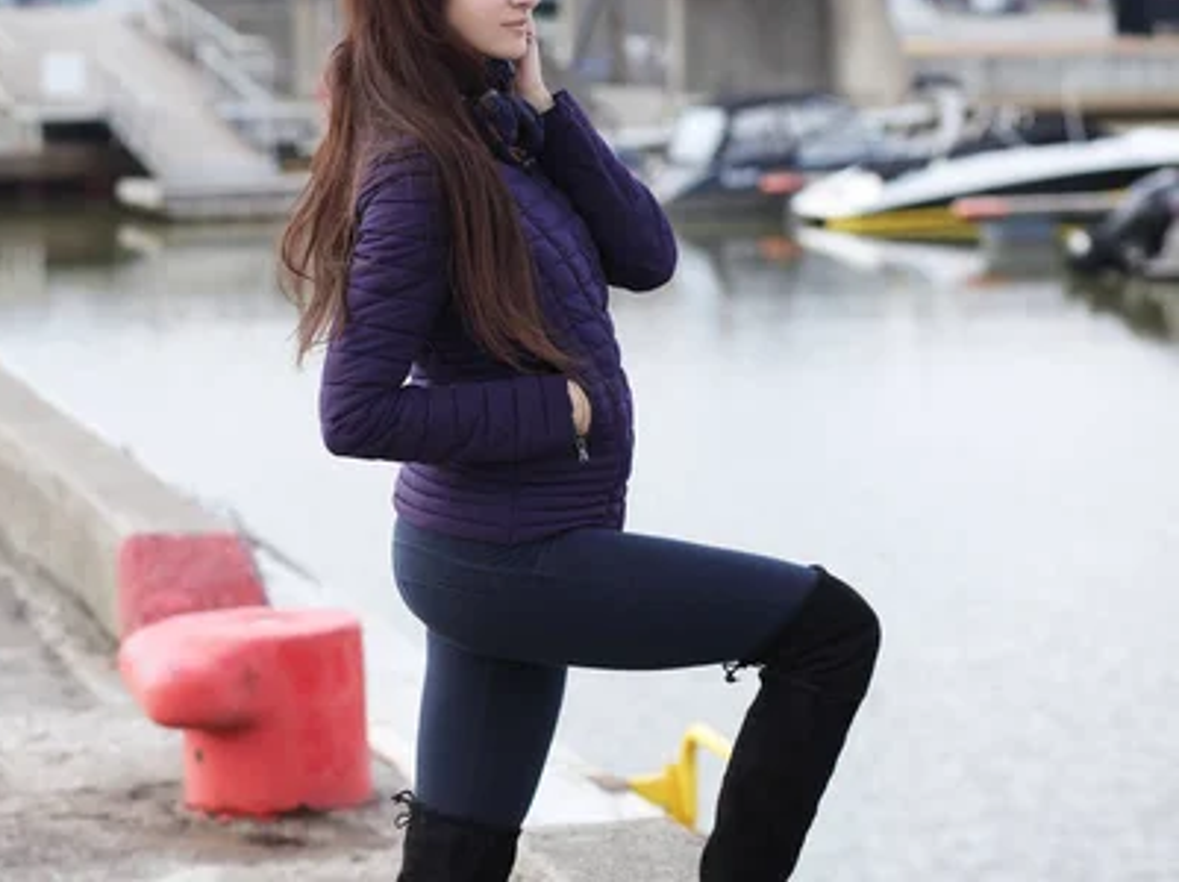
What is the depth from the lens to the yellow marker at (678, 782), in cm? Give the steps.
Opposite edges: (713, 728), (658, 808)
True span parallel to the image plane ≈ 27.6 cm
Apparent span = √((713 − 658)² + (808 − 728)²) = 97 px
Focal length ≈ 3320 px
Distance = focal length × true span / apparent span = 3320 × 27.6 / 97 = 944.7 cm
